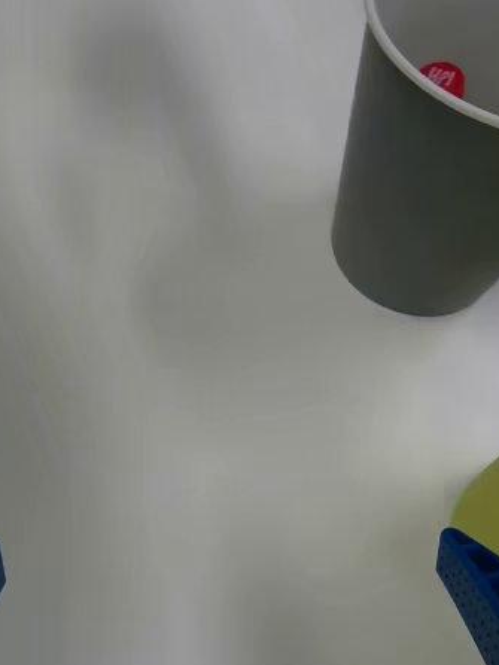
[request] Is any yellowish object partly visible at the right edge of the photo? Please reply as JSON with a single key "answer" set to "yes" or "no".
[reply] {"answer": "yes"}
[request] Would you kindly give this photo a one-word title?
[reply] Container
[request] Along the viewing direction, how far away is point 420,200 (centimetres)? Just the number.
[reply] 39.8
[request] Could you estimate how far the spot at 441,78 is from the camera (centimetres)? Just the number.
[reply] 35.4
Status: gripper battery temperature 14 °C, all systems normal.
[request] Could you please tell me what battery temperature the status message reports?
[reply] The reported battery temperature is 14 °C.
[request] Let me know whether point 163,577 is farther from the camera than 30 cm.
[reply] Yes
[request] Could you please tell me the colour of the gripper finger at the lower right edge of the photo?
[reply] The gripper finger at the lower right is blue.
